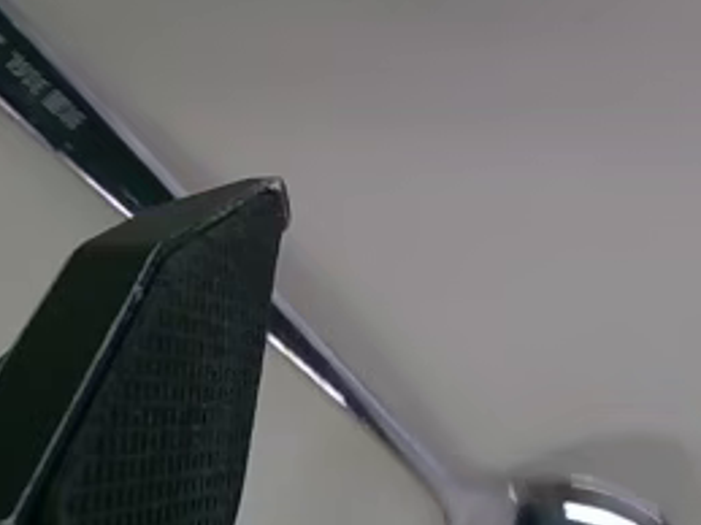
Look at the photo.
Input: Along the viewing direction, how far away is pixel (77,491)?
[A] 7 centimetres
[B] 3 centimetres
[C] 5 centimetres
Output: A
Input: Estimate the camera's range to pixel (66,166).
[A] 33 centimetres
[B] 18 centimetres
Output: B
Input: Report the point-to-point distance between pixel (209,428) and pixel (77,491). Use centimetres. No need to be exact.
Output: 2 centimetres.
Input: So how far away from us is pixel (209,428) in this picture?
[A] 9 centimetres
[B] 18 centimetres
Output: A
